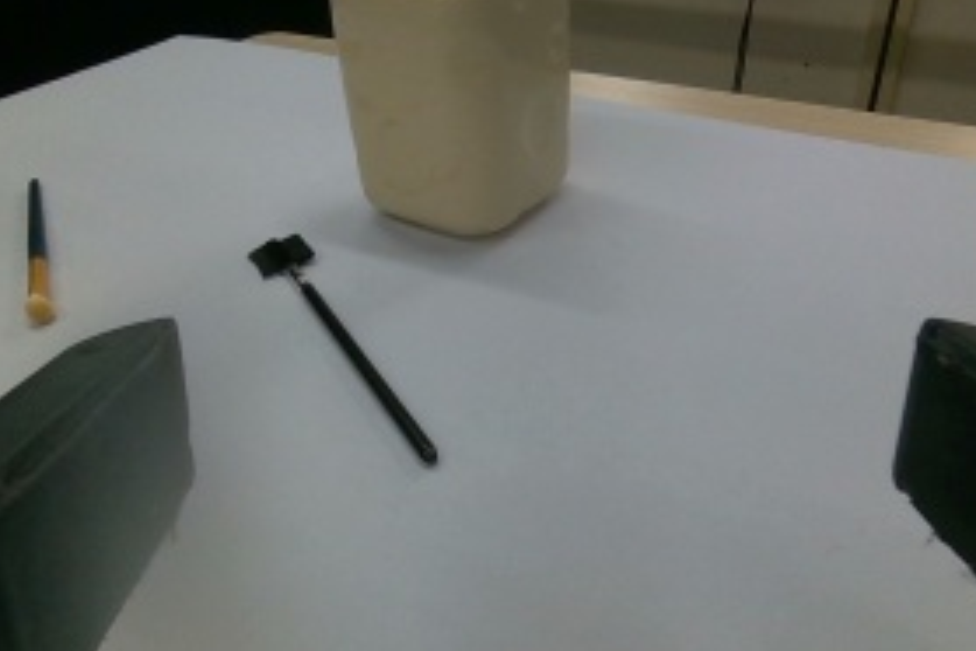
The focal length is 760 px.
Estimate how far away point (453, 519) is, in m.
0.217
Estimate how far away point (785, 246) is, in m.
0.323
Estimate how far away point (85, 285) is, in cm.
33.8
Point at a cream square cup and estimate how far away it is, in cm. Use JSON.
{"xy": [453, 85], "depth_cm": 29.9}
